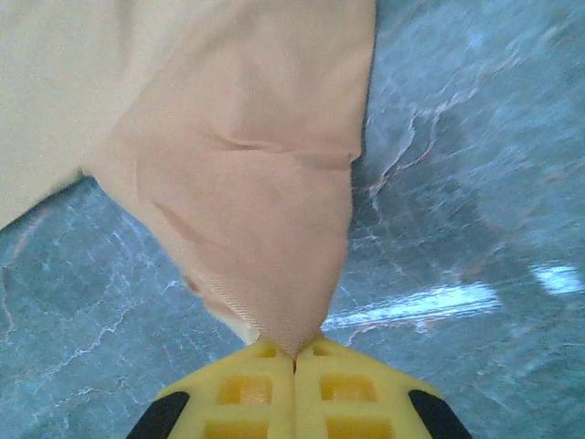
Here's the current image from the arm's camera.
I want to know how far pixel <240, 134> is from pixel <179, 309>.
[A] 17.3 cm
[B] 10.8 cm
[B] 10.8 cm
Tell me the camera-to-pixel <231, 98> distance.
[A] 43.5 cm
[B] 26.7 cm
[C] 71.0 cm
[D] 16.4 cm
[D] 16.4 cm
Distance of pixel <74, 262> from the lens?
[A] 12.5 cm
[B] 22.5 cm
[B] 22.5 cm
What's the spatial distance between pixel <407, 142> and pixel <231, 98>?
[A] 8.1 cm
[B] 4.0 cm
[A] 8.1 cm
